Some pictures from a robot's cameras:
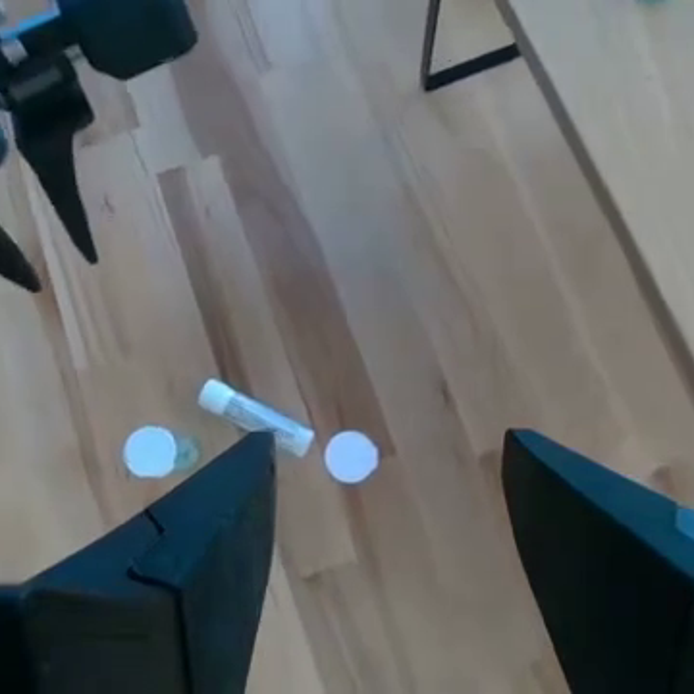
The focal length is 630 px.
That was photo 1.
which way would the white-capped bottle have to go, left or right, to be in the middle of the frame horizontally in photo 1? right
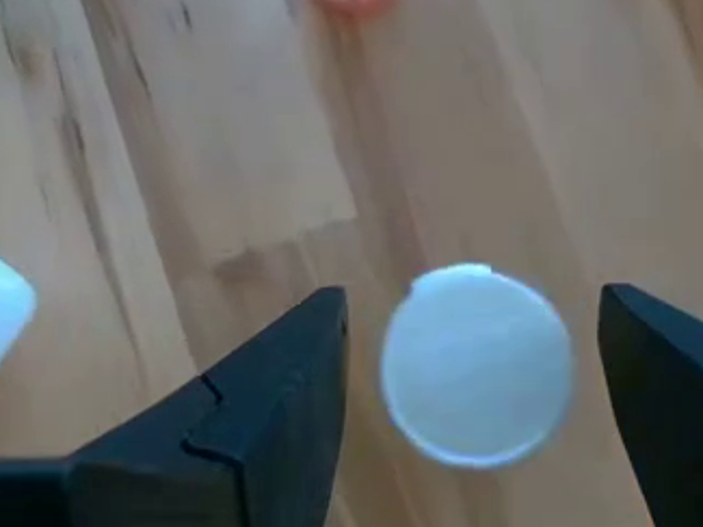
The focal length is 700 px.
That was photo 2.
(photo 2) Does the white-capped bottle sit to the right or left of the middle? right
